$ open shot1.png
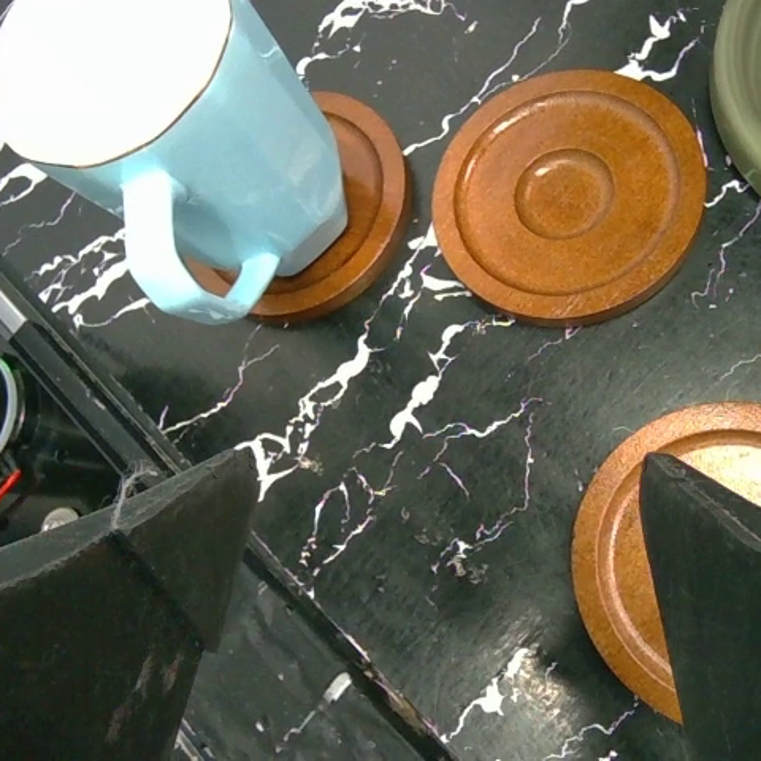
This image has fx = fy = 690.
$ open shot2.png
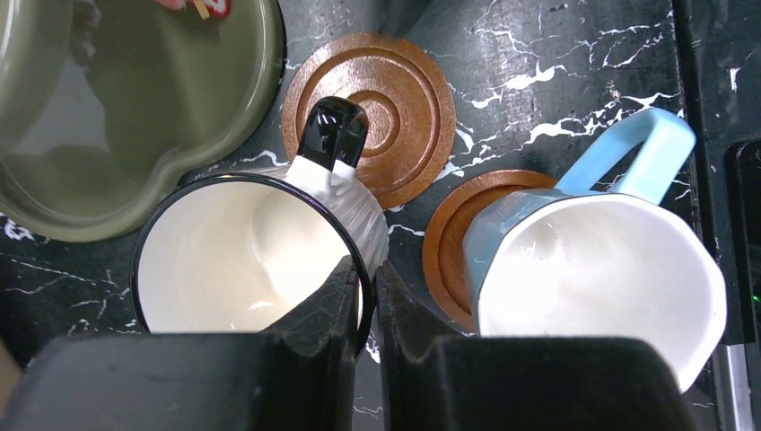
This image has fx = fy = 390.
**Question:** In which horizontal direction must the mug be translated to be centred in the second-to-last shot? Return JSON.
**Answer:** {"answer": "right"}

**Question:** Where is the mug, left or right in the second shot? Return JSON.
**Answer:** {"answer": "right"}

